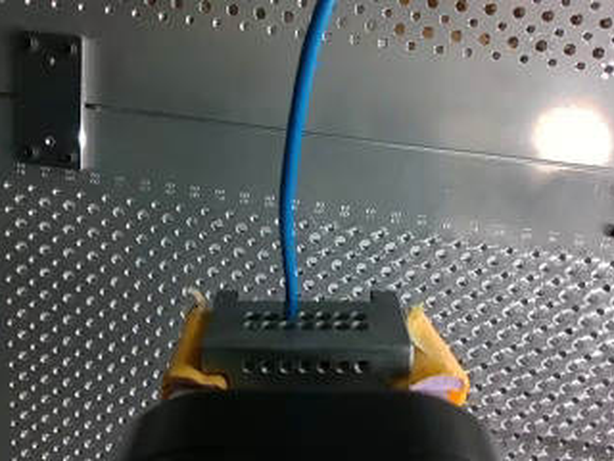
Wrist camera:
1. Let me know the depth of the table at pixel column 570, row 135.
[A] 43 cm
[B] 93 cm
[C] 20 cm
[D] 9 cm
[A] 43 cm
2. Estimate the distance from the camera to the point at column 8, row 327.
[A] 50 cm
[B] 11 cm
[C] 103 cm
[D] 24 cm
[A] 50 cm
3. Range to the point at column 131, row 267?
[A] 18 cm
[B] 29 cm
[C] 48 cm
[C] 48 cm
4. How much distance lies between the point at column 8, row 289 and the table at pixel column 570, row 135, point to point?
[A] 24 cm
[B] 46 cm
[B] 46 cm
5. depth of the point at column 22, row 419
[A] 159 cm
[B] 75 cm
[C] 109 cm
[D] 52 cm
[D] 52 cm
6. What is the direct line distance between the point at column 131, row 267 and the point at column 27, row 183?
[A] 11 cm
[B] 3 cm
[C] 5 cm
[A] 11 cm
